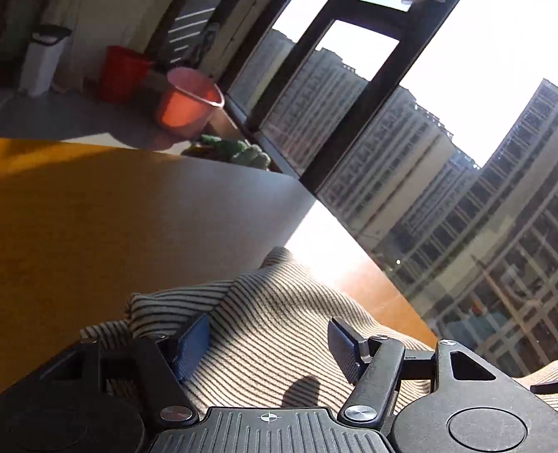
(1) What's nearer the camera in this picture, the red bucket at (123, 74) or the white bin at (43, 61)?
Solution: the white bin
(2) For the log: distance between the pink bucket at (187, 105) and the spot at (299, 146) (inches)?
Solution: 26 in
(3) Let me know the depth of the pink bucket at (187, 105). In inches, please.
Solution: 64 in
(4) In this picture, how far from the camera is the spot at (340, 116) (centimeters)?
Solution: 141 cm
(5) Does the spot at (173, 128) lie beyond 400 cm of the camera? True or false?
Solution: false
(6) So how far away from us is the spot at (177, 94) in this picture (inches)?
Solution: 62 in
